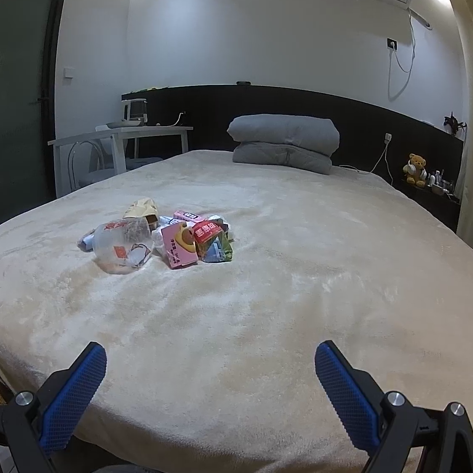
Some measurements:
how wide would u say the pink carton at (180,244) is
(Unit: centimetres) Number only.
4.5
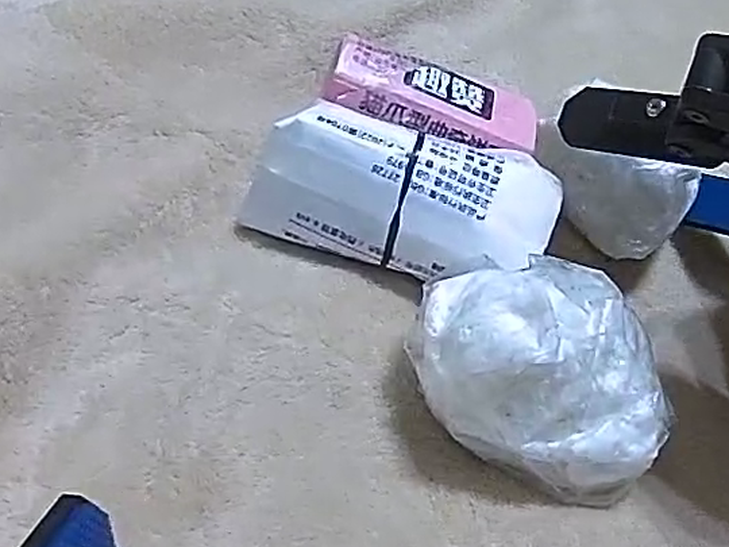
how wide would u say the white printed packet is
(Unit: centimetres) Number only.
3.6
